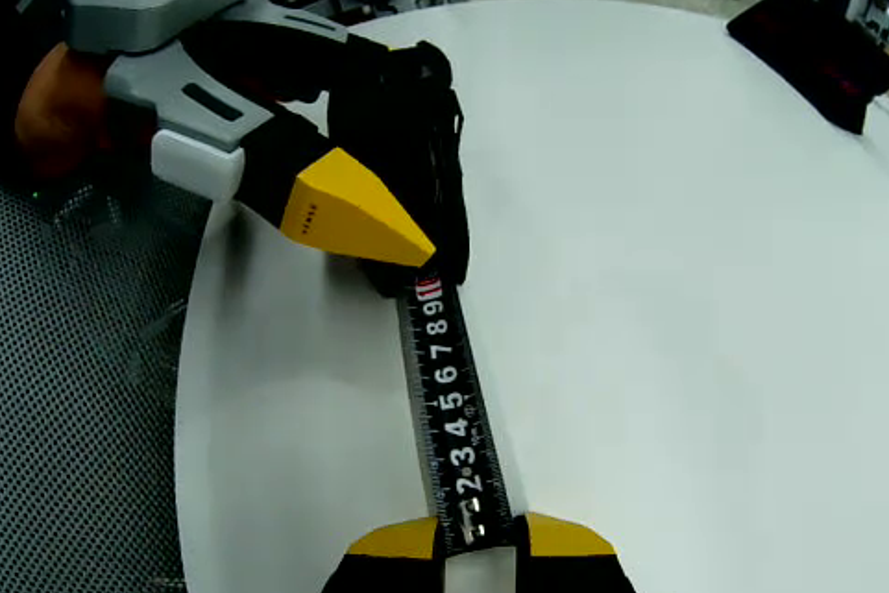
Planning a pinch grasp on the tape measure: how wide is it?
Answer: Around 0.024 m, I'd say.
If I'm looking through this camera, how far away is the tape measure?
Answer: The depth is 0.115 m.
